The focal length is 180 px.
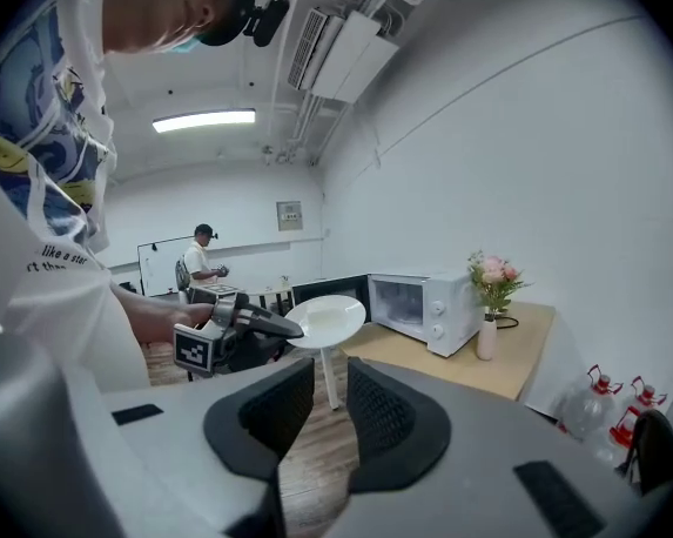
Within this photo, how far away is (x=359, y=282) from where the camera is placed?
0.822m

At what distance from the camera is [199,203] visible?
2.489 m

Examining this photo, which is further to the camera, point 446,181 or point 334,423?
point 446,181

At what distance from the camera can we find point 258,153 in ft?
8.868

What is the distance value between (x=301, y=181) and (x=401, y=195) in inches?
91.67

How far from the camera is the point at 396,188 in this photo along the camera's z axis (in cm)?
163.0

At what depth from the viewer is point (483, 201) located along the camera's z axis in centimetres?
92.3

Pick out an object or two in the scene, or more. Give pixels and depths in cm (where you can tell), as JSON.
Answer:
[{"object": "wooden floor", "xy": [305, 486]}, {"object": "plate", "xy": [328, 316], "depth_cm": 31.2}]

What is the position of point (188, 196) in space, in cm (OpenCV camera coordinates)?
(-254.5, -126.4, 239.6)

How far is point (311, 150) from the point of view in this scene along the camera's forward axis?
2.963 m

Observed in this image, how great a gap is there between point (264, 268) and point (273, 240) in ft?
1.742

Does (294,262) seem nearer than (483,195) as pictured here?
No

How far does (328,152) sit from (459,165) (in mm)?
2509

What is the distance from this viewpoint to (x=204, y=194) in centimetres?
251.8

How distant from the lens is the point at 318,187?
11.073 ft

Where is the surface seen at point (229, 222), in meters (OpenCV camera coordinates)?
(-1.846, -0.812, 2.739)

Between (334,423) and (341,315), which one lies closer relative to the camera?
(341,315)

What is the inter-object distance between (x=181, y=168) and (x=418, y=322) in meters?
4.022
